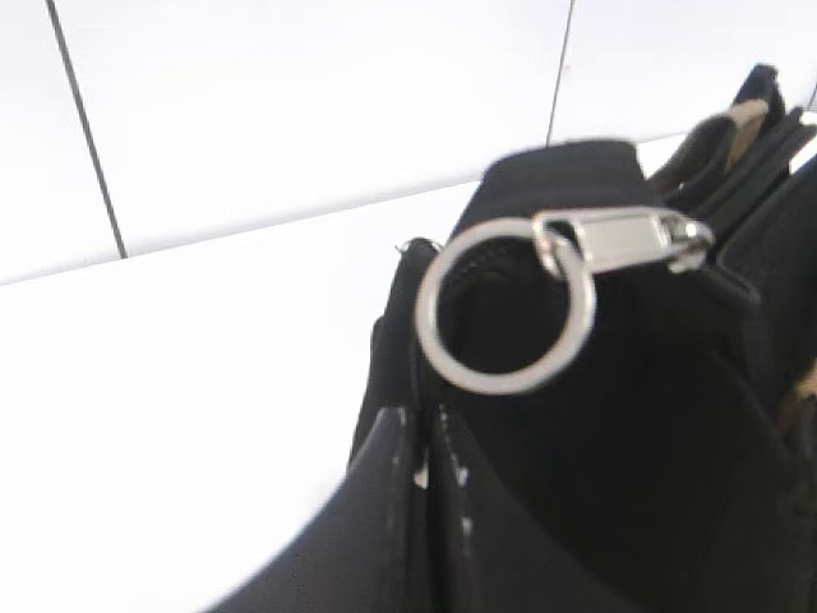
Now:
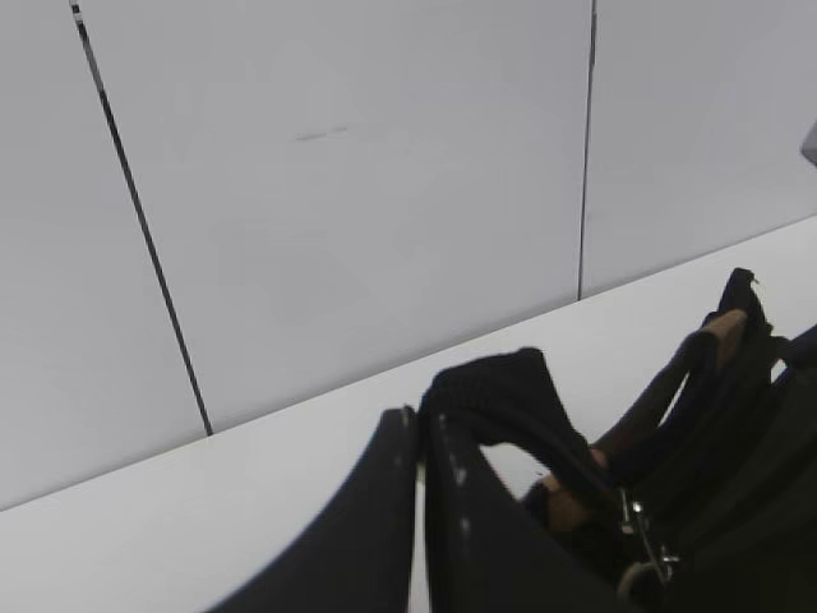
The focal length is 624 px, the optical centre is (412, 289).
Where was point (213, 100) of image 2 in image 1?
out of view
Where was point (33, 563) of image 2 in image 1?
out of view
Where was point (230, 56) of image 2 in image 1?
out of view
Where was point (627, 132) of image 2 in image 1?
out of view
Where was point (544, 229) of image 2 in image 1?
[501, 80]
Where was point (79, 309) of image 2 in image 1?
out of view
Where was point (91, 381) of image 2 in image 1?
out of view
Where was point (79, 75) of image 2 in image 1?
out of view
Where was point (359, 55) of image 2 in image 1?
out of view
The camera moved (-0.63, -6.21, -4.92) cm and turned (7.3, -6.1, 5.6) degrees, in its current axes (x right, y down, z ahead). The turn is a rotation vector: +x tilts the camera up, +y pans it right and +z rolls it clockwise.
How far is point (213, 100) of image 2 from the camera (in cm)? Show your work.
Match in image 1: out of view, so can't triangulate
Estimated depth ~ 41.8 cm
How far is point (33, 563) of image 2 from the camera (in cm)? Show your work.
Match in image 1: out of view, so can't triangulate
Estimated depth ~ 43.7 cm
